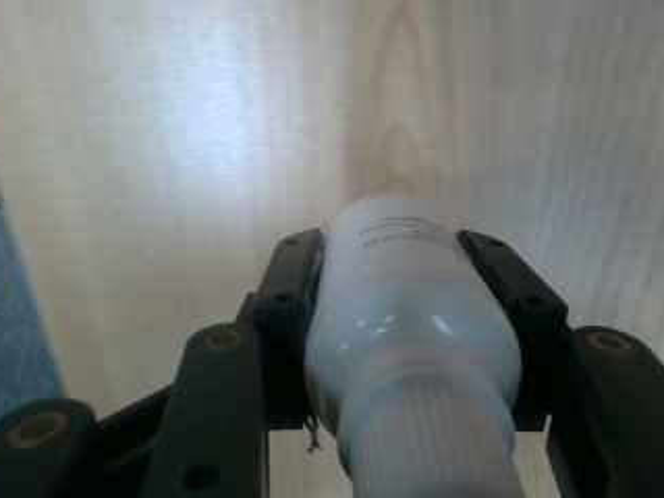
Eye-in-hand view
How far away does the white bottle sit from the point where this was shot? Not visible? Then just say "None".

2.7 in

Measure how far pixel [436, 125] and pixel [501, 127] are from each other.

0.7 in

